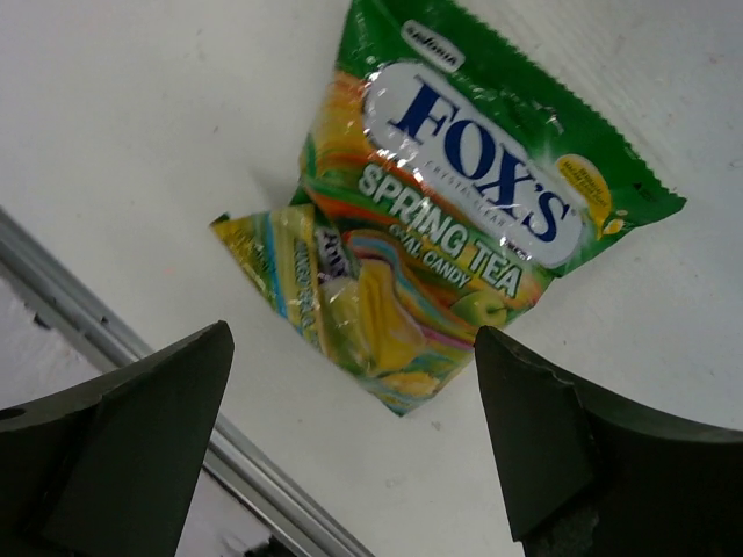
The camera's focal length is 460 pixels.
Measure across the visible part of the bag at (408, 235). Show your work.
True size: about 13.3 cm
Opposite edges: (317, 346), (543, 72)
Size in the image = sqrt((543 - 317)^2 + (346 - 72)^2) = 355 px
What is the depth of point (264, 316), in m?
0.247
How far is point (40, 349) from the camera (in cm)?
29.2
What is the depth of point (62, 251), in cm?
26.2
